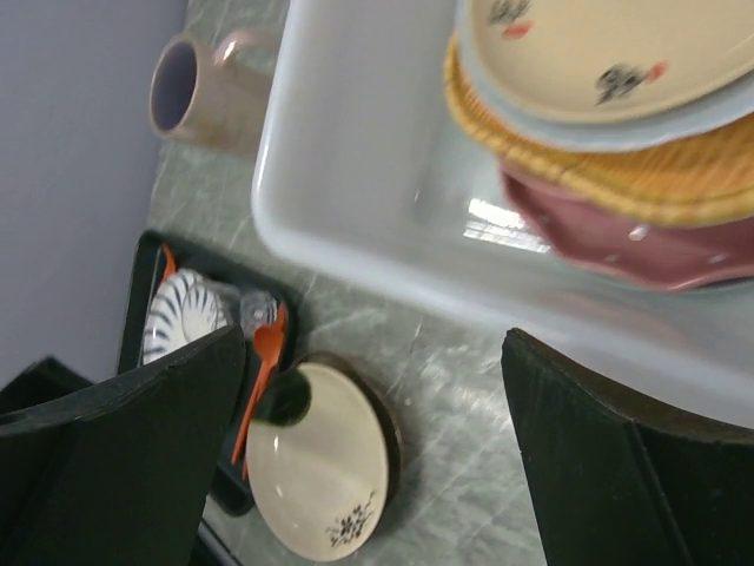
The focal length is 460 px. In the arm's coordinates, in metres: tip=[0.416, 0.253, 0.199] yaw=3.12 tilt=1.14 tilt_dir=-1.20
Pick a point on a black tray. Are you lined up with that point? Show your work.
Black tray: pixel (229, 489)
Spot straight below the gripper: (566, 337)
Error right in the picture ≈ -0.354 m
Error up in the picture ≈ -0.162 m
Picture right, in the arm's axes = (cos(yaw), sin(yaw)) = (cos(3.12), sin(3.12)) = (-1.000, 0.022)
Picture up, in the arm's axes = (-sin(yaw), cos(yaw)) = (-0.022, -1.000)
Move = error right × picture right + error up × picture up = -0.354 × (-1.000, 0.022) + (-0.162) × (-0.022, -1.000) = (0.358, 0.154) m
Goal = tip + move = (0.416, 0.253) + (0.358, 0.154) = (0.774, 0.407) m
Distance to move = √(0.358² + 0.154²) = 0.390 m
Lined up (within 0.02 m)? 0.390 ≥ 0.02, so no
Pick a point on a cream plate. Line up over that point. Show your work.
Cream plate: pixel (318, 471)
Spot straight below the gripper: (566, 337)
Error right in the picture ≈ -0.202 m
Error up in the picture ≈ -0.112 m
Picture right, in the arm's axes = (cos(yaw), sin(yaw)) = (cos(3.12), sin(3.12)) = (-1.000, 0.022)
Picture up, in the arm's axes = (-sin(yaw), cos(yaw)) = (-0.022, -1.000)
Move = error right × picture right + error up × picture up = -0.202 × (-1.000, 0.022) + (-0.112) × (-0.022, -1.000) = (0.204, 0.108) m
Goal = tip + move = (0.416, 0.253) + (0.204, 0.108) = (0.620, 0.361) m
Distance to move = √(0.204² + 0.108²) = 0.231 m
Lined up before the move (within 0.02 m)? 0.231 ≥ 0.02, so no
